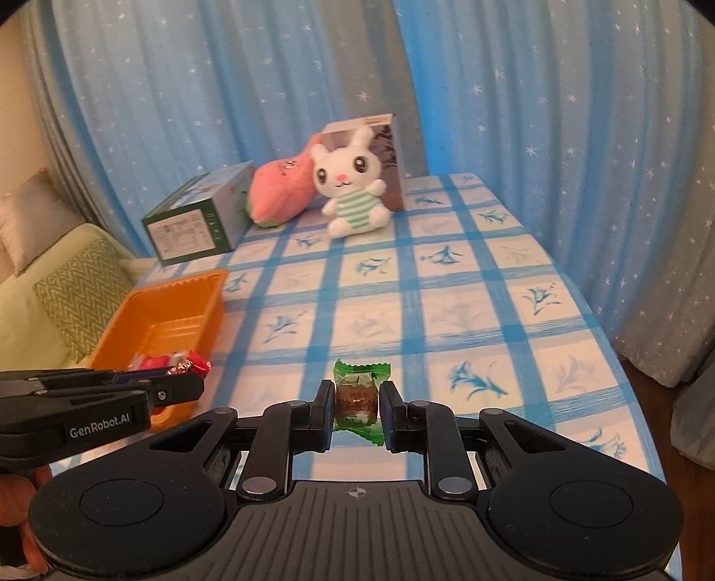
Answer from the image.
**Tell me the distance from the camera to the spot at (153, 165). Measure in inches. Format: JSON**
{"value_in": 39.8}

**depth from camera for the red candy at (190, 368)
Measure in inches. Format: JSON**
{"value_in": 7.8}

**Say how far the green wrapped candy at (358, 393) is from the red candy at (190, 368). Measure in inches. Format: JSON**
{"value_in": 5.0}

